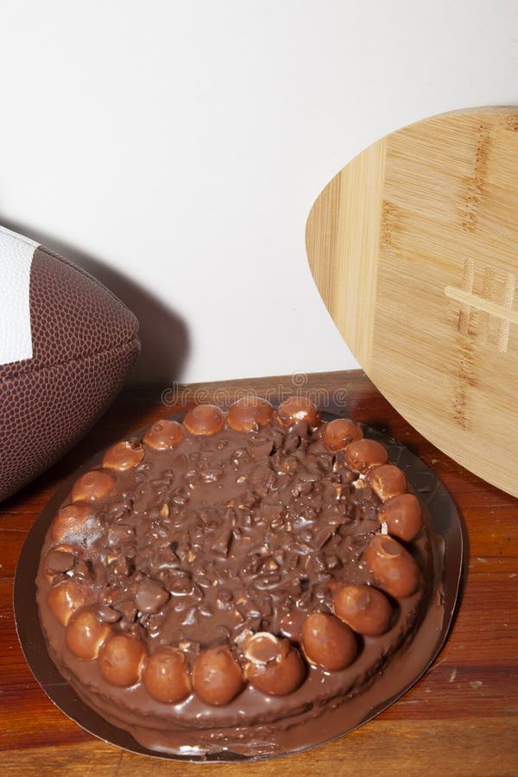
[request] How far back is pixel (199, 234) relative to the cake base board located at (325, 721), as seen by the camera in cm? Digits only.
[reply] 17.8
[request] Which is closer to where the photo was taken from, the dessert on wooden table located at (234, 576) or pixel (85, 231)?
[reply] dessert on wooden table located at (234, 576)
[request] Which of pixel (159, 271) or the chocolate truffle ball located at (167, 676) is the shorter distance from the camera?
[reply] chocolate truffle ball located at (167, 676)
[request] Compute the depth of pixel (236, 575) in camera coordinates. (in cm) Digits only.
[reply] 61.8
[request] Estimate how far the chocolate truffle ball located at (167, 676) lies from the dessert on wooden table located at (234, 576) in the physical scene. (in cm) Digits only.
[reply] 6.4
